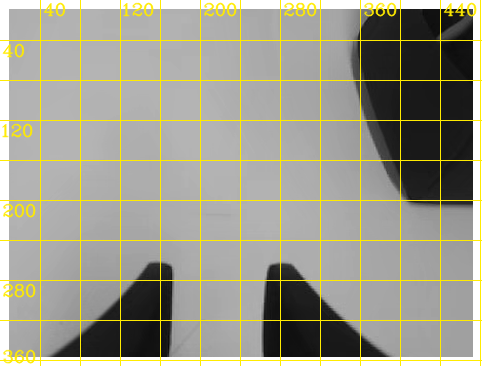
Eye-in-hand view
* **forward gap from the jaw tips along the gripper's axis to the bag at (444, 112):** 28.4 centimeters.
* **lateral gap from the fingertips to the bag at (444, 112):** Right by 17.2 centimeters.
